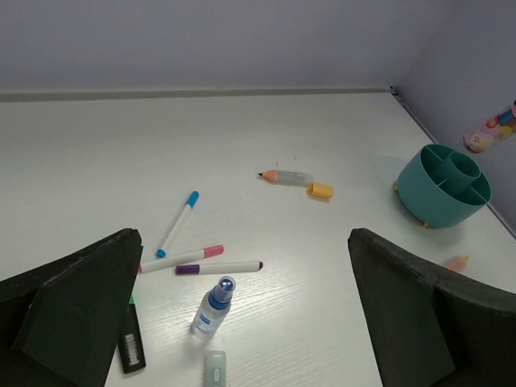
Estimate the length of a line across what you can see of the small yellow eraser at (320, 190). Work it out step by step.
Physical size ≈ 4.4 cm
Edge pixels: (308, 188), (333, 193)
Apparent size = √((333 − 308)² + (193 − 188)²) = 25 px
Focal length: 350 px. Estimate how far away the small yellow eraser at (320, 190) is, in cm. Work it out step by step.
Distance from the camera = focal length × physical size ÷ apparent size = 350 × 4.4 ÷ 25 = 61.6 cm
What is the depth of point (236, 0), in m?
0.617
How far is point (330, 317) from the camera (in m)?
0.493
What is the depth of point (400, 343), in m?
0.100
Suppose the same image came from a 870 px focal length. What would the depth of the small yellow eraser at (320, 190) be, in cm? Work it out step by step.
Distance from the camera = focal length × physical size ÷ apparent size = 870 × 4.4 ÷ 25 = 153.1 cm
